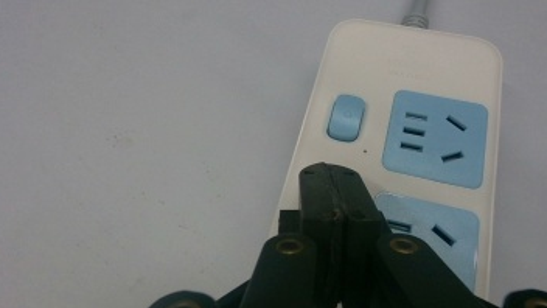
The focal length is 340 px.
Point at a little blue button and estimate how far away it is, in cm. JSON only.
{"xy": [345, 117], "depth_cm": 12.4}
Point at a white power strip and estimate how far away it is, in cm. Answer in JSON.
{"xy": [403, 120], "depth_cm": 12.3}
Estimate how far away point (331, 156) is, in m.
0.121
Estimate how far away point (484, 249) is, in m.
0.104
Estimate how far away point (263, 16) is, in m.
0.187
